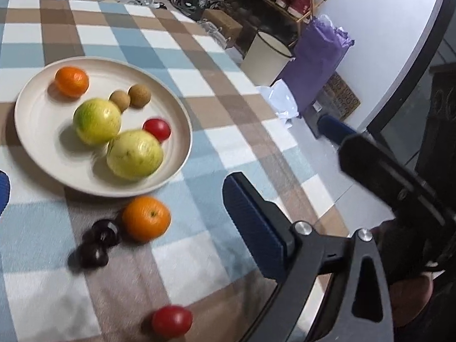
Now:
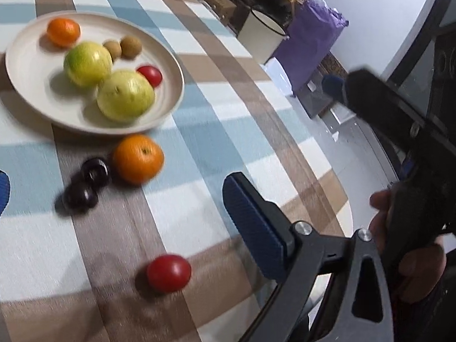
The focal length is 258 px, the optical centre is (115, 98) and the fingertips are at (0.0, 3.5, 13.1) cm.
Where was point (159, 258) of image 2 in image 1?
[163, 308]
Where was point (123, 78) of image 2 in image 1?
[132, 140]
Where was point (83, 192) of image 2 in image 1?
[94, 252]
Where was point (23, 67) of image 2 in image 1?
[32, 121]
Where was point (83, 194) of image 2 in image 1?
[94, 254]
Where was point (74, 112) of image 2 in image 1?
[84, 169]
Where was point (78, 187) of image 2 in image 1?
[90, 248]
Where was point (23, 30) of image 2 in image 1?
[32, 80]
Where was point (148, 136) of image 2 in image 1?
[156, 195]
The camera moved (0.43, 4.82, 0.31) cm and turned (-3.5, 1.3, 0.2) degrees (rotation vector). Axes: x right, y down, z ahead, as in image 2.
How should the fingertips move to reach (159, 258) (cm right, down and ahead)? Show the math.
Match in image 1: (163, 308)
Lens distortion: too large to triangulate
Depth by eye ≈ 17.9 cm
Right of the camera ≈ 3.5 cm
Down from the camera ≈ 13.1 cm
Offset = (right, down, depth) - fingertips = (3.5, 13.1, 17.9) - (0.0, 3.5, 13.1) = (3.5, 9.6, 4.8) cm
Between the fingers? no
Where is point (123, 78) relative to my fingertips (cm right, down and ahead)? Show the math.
Match in image 1: (132, 140)
Lens distortion: small
With the camera's turn undone = (132, 140) rotated by (3.5, -1.3, -0.2) degrees = (126, 124)
Shift in y = 124 - 78 = 46 px
Pixels from centre = 124 - 98 = 26 px
Depth = (focal length · move down - pixels from centre · move ahead) / shift = (258 · 4.82 - 26 · 0.31) / 46 = (1243.56 - 8.06) / 46 = 1235.5 / 46 = 26.9 cm
Right of the camera = (x - centre x) · depth / focal length = (123 - 115) · 26.9 / 258 = 0.8 cm
Down from the camera = (y - centre y) · depth / focal length = (78 - 98) · 26.9 / 258 = -2.1 cm
Offset = (right, down, depth) - fingertips = (0.8, -2.1, 26.9) - (0.0, 3.5, 13.1) = (0.8, -5.6, 13.8) cm
Between the fingers? no
